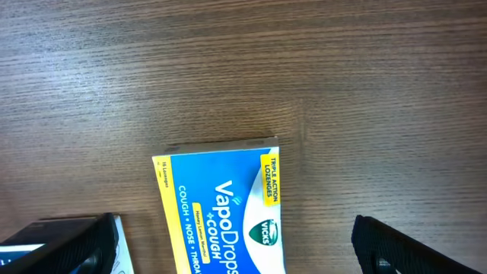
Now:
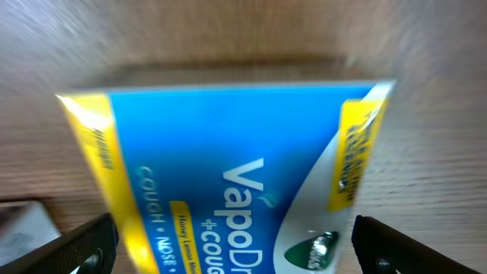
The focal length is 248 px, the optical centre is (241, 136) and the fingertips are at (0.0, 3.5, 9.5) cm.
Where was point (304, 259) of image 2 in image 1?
[260, 237]
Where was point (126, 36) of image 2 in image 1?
[177, 131]
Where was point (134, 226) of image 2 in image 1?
[174, 218]
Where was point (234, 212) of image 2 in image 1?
[221, 208]
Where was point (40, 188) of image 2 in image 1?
[122, 208]
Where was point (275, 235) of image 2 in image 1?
[242, 221]
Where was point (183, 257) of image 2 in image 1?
[198, 237]
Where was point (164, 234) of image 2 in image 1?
[189, 222]
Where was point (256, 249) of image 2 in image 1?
[234, 230]
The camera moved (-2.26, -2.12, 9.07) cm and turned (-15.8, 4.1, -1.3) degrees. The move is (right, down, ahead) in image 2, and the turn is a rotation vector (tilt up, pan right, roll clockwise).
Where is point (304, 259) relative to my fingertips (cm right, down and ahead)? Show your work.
Same point in image 1: (260, 237)
Lens distortion: small
Without the rotation = (260, 237) rotated by (15.8, -4.1, 1.3) degrees = (240, 164)
Disparity in y = 164 − 259 = -95 px
Pixels from centre = 164 − 136 = 28 px
Depth = (focal length × move down − pixels from centre × move ahead) ÷ disparity = (248 × (-2.12) − 28 × 9.07) ÷ (-95) = (-525.76 − 253.96) ÷ (-95) = -779.72 ÷ (-95) = 8.2 cm
Right of the camera = (x − centre x) × depth ÷ focal length = (304 − 241) × 8.2 ÷ 248 = 2.1 cm
Down from the camera = (y − centre y) × depth ÷ focal length = (259 − 136) × 8.2 ÷ 248 = 4.1 cm
Offset = (right, down, depth) − fingertips = (2.1, 4.1, 8.2) − (0.0, 3.5, 9.5) = (2.1, 0.6, -1.3) cm
Would the fingertips close on that exact spot? maybe
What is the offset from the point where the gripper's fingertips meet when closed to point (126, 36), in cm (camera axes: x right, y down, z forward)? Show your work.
Same point in image 1: (177, 131)
Lens distortion: small
Without the rotation = (177, 131) rotated by (15.8, -4.1, 1.3) degrees = (155, 58)
Disparity in x = 155 − 126 = 29 px
Pixels from centre = 155 − 241 = -86 px
Depth = (focal length × move right − pixels from centre × move ahead) ÷ disparity = (248 × (-2.26) − (-86) × 9.07) ÷ 29 = (-560.48 − (-780.02)) ÷ 29 = 219.54 ÷ 29 = 7.6 cm
Right of the camera = (x − centre x) × depth ÷ focal length = (126 − 241) × 7.6 ÷ 248 = -3.5 cm
Down from the camera = (y − centre y) × depth ÷ focal length = (36 − 136) × 7.6 ÷ 248 = -3.1 cm
Offset = (right, down, depth) − fingertips = (-3.5, -3.1, 7.6) − (0.0, 3.5, 9.5) = (-3.5, -6.6, -1.9) cm
Would the fingertips close on that exact spot? no
